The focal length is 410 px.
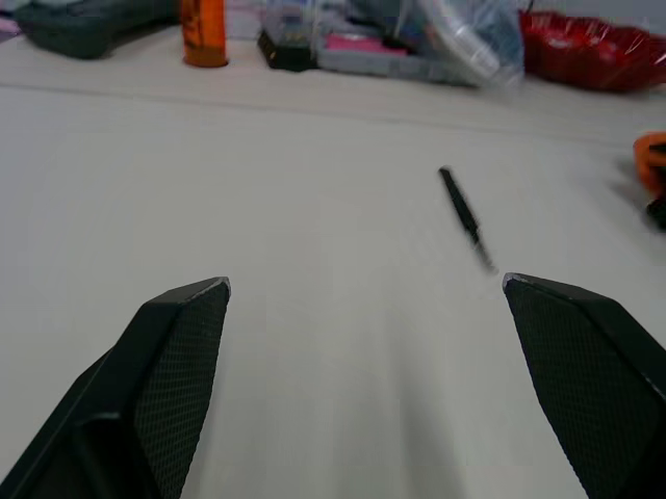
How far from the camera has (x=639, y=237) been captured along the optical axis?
0.248 metres

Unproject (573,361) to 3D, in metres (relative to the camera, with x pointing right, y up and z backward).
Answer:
(0.044, -0.021, -0.074)

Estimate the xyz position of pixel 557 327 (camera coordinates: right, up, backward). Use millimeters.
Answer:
(44, -16, -80)

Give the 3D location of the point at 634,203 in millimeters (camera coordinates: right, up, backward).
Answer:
(211, 31, -283)

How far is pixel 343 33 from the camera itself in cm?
49.4

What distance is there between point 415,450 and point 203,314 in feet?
0.288

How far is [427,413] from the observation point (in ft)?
0.464

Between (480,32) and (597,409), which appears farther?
(480,32)

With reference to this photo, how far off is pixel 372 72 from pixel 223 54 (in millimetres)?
164

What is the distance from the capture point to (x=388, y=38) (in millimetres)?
483

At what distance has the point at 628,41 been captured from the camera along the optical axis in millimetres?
511

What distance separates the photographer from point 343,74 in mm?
447

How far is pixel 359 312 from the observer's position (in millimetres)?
174

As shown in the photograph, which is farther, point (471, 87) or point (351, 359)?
point (471, 87)

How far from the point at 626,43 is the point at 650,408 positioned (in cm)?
62.4

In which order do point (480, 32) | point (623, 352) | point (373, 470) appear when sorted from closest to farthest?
point (623, 352) < point (373, 470) < point (480, 32)

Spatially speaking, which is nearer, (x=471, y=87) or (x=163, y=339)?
(x=163, y=339)

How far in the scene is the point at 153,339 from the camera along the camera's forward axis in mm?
65

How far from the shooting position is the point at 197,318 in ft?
0.264

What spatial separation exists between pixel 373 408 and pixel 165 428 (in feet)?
0.301

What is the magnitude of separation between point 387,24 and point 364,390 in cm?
45.3

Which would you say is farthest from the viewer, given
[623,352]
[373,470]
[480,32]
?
[480,32]

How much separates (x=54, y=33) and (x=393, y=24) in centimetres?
35.3
